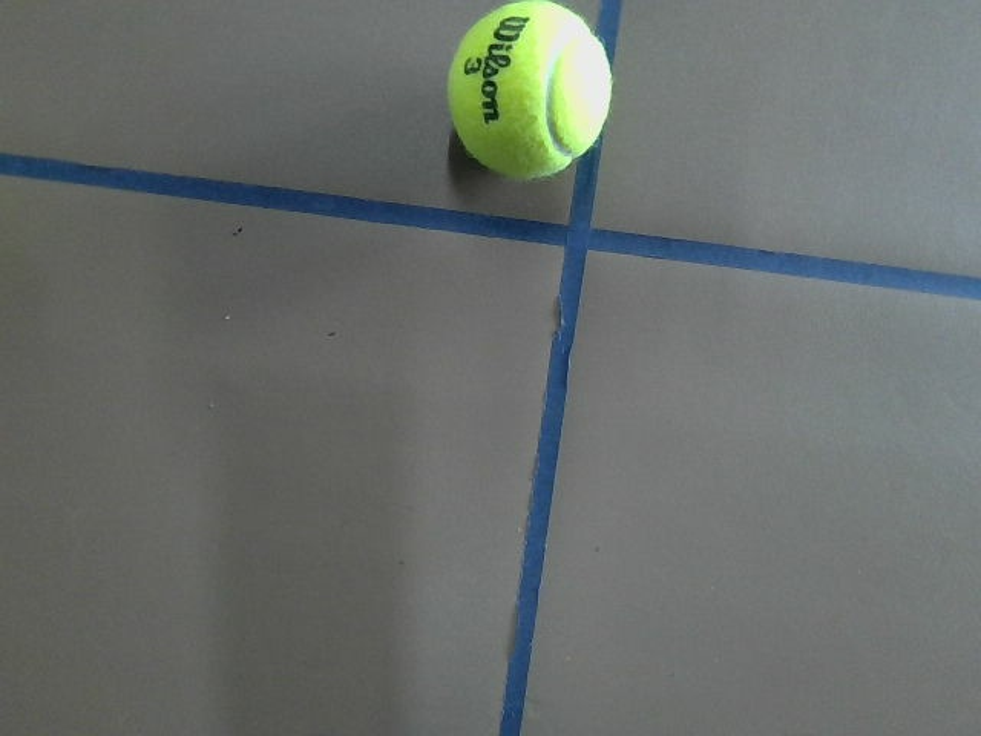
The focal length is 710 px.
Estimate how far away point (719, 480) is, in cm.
34.0
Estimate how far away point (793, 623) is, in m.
0.34
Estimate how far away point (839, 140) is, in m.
0.33
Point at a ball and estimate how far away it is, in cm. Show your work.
Pixel: (529, 85)
Opposite edges: (448, 89), (610, 89)
Size in pixels = 610 - 448 = 162 px
True size ≈ 6.4 cm
Distance = focal length × true size / size in pixels = 710 × 6.4 / 162 = 28.0 cm
